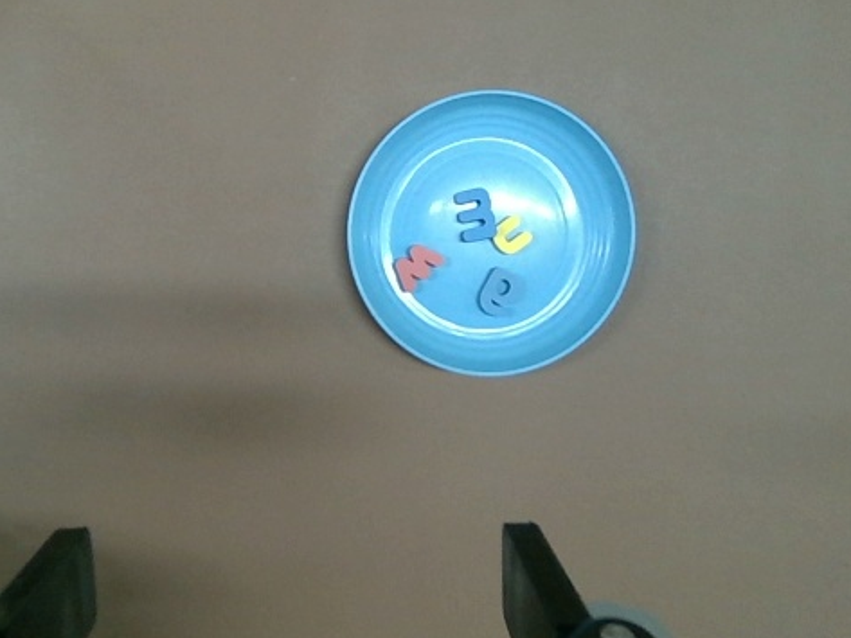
- left or right of the gripper, the blue plate seen at (492, 225)? Use a full sentence.
- For alignment with the blue plate seen at (492, 225), the direction of travel is right.
- Tell me whether the jaws would still fall short of the blue plate seen at (492, 225) once pushed 20 centimetres along their axis. (yes/no)
- Yes
- What is the vertical displacement of the blue plate seen at (492, 225) from the gripper axis in the gripper frame? Use a full sentence.
- According to the wrist camera, the blue plate seen at (492, 225) sits relative to the claw's center line at 6.0 centimetres up.
